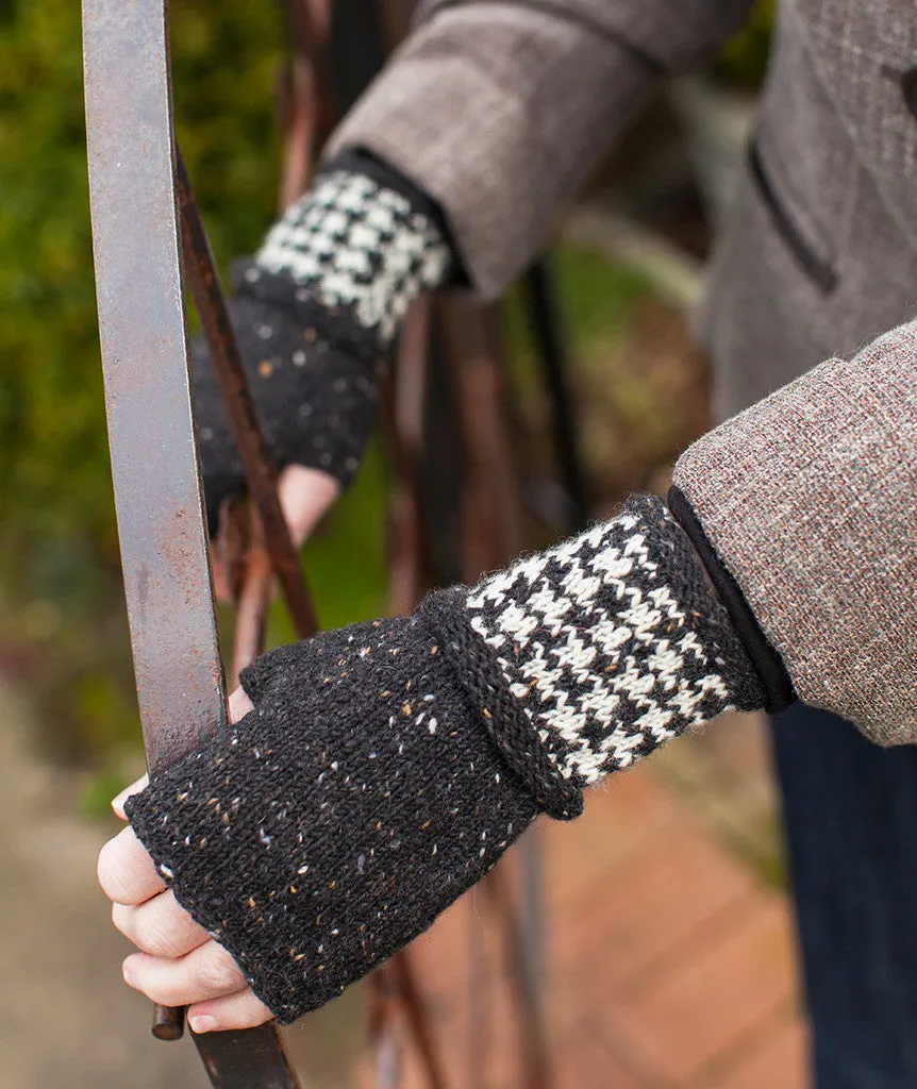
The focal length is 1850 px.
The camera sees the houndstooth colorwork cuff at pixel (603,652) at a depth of 62 cm.
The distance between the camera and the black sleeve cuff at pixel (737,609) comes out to 62 cm.
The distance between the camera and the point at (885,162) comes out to 73 cm.
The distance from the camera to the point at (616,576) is 62 cm.
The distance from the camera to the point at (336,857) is 60 cm.
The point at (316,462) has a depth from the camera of 79 cm.
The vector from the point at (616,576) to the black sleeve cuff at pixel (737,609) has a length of 4 cm.
